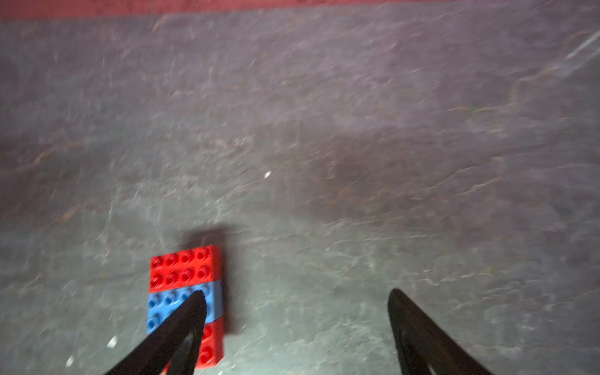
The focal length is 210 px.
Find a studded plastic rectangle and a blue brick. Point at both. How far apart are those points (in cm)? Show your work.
Studded plastic rectangle: pixel (190, 267), depth ≈ 20.7 cm
Blue brick: pixel (165, 301), depth ≈ 19.7 cm
Difference in the image plane ≈ 3.2 cm
Depth difference = 20.7 − 19.7 = 1.0 cm
Total distance = √(difference in the image plane² + depth difference²) = √(3.2² + 1.0²) = 3.4 cm
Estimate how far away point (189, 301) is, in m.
0.085
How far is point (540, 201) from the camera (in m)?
0.228
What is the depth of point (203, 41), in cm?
34.9
